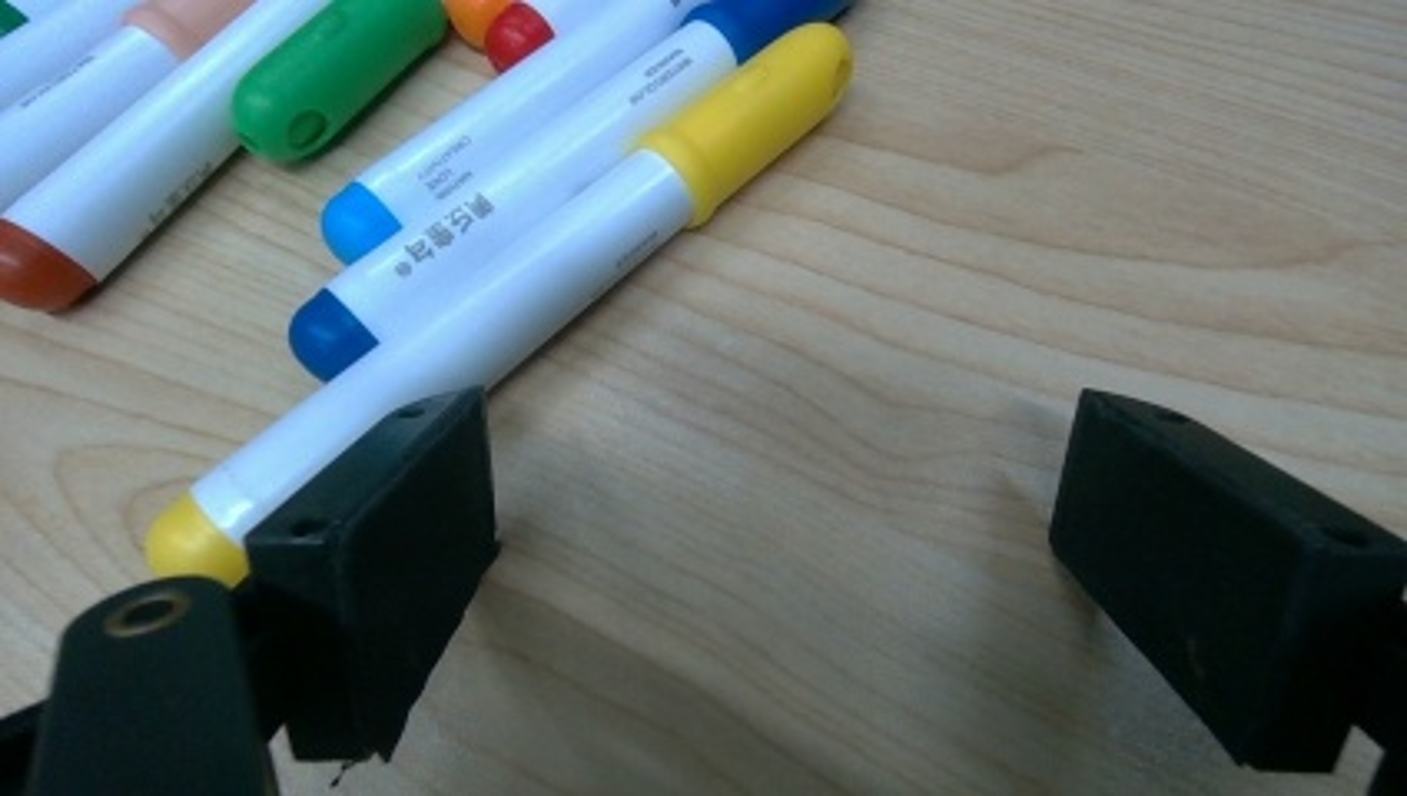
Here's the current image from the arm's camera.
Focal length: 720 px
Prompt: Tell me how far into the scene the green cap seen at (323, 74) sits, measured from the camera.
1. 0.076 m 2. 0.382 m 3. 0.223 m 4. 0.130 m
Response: 4

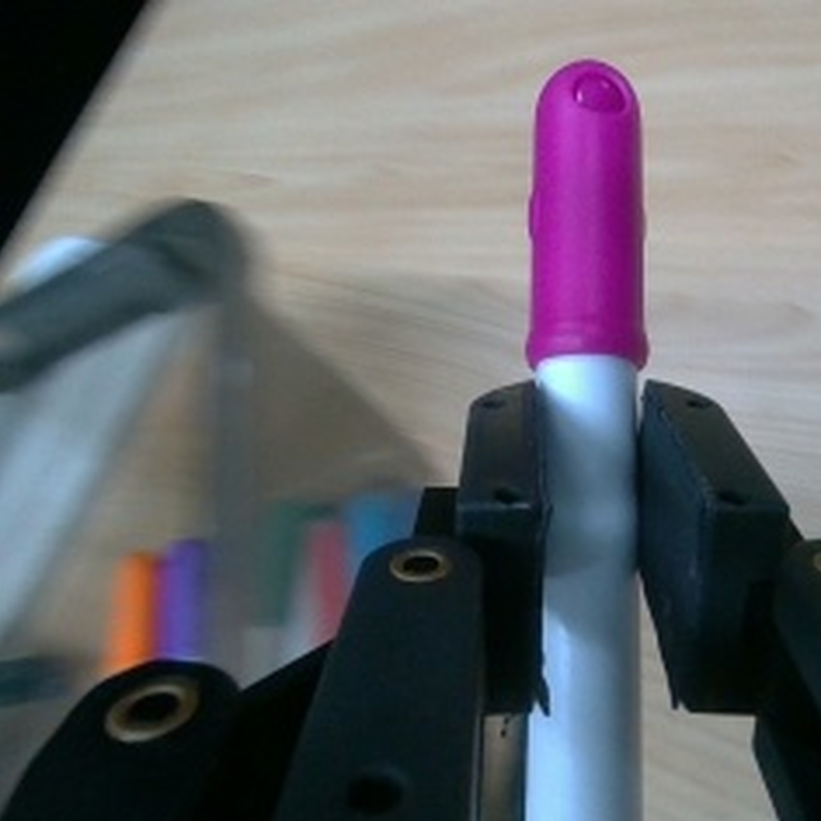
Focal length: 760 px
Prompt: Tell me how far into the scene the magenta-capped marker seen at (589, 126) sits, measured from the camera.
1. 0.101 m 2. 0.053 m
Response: 1

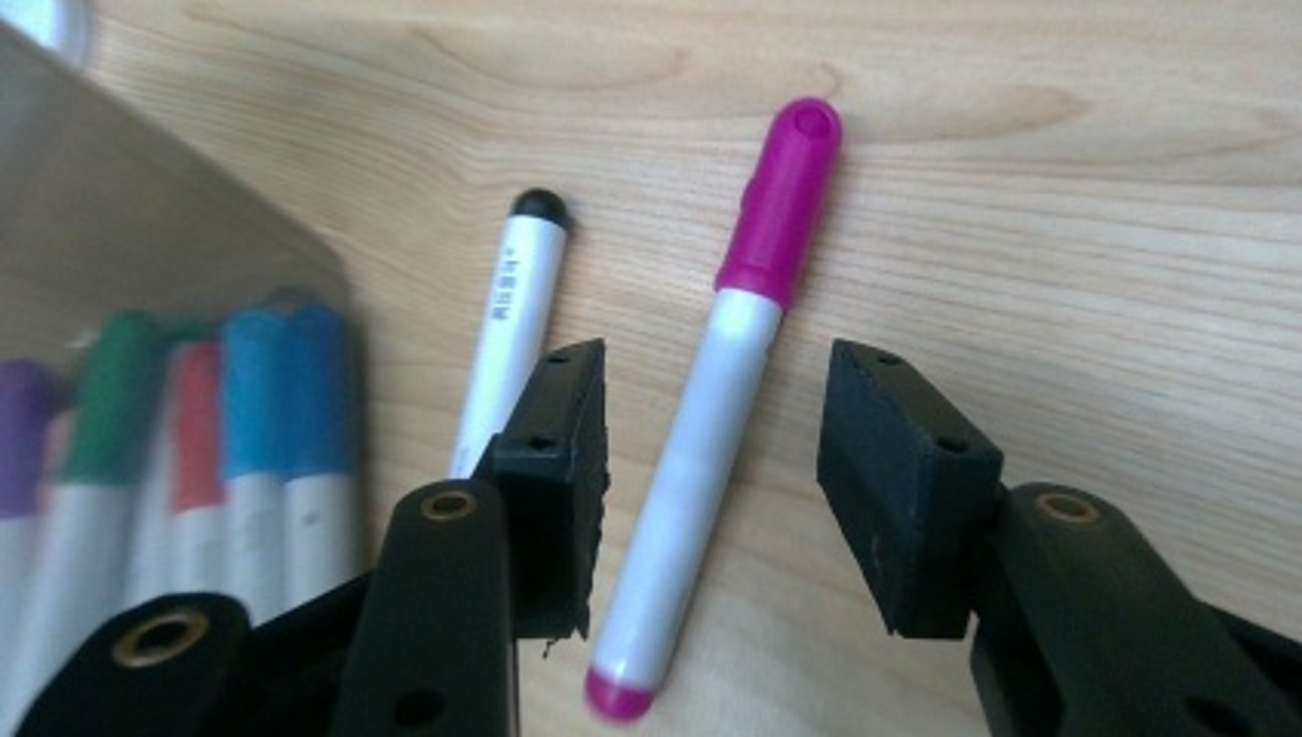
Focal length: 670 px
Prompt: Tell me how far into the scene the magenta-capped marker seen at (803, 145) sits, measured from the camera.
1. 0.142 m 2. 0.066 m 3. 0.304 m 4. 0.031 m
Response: 1

